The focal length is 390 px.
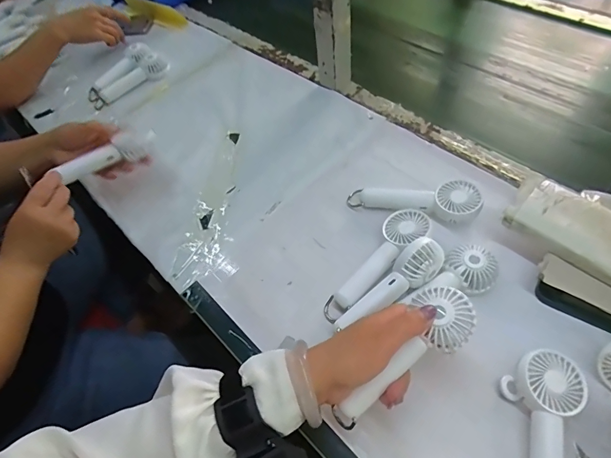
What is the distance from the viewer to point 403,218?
0.479m

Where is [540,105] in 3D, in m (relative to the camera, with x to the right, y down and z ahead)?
(0.385, -0.203, 0.642)

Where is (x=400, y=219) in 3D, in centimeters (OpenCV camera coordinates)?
(11.6, -1.2, 47.8)

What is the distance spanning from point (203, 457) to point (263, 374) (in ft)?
0.247

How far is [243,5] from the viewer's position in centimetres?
88.4

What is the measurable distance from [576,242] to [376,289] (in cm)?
21.3

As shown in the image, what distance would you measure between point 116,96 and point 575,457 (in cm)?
84.0

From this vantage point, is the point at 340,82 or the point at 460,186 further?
the point at 340,82

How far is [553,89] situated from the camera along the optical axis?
0.649m

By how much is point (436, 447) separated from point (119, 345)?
0.509 meters

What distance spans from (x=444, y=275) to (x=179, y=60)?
0.661m

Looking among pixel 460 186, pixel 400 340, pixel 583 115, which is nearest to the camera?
pixel 400 340

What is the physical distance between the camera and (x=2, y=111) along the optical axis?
717mm

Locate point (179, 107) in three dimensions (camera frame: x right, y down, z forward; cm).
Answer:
(-21.1, -20.5, 66.0)

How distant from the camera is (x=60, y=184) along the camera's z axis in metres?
0.477

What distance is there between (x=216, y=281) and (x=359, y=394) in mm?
230

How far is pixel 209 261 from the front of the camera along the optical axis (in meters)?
0.505

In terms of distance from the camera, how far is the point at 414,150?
23.09 inches

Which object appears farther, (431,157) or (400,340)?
(431,157)

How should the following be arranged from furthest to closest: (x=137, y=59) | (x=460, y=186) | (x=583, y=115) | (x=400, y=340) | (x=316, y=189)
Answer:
(x=137, y=59) > (x=583, y=115) > (x=316, y=189) > (x=460, y=186) > (x=400, y=340)

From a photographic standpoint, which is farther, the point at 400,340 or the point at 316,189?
the point at 316,189

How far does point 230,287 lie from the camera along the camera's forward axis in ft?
1.592

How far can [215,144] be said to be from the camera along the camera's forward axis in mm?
627
